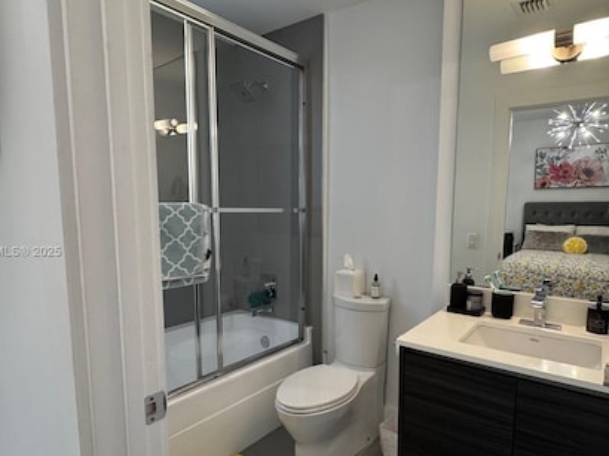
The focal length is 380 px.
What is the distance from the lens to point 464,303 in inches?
68.6

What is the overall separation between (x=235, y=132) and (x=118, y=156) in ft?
6.25

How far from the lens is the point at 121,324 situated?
2.35 feet

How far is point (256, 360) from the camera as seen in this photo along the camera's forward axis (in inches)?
88.9

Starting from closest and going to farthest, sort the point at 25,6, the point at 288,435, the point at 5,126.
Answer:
the point at 25,6 → the point at 5,126 → the point at 288,435

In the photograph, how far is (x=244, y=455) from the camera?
203 cm

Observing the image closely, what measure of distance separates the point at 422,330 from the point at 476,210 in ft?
2.20

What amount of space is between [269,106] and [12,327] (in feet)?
6.69

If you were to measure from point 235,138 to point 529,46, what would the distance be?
1690mm

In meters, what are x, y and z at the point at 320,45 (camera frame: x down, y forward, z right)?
(-1.10, 2.41, 0.12)

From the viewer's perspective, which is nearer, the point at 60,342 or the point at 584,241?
the point at 60,342

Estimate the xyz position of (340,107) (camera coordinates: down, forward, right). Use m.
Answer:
(-0.72, 2.36, 0.24)

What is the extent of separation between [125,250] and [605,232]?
1.74 metres

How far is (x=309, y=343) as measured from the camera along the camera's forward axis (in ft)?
8.27

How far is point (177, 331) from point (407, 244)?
143 cm

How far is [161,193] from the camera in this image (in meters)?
2.17

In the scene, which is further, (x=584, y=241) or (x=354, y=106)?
(x=354, y=106)

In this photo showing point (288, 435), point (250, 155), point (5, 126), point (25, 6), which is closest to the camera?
point (25, 6)

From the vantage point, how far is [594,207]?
149 cm

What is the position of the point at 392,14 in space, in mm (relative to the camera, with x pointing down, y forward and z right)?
(-1155, 2119, 498)

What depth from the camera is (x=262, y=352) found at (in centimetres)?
235

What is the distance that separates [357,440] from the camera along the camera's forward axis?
1968 mm

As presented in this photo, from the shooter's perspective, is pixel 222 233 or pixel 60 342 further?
pixel 222 233
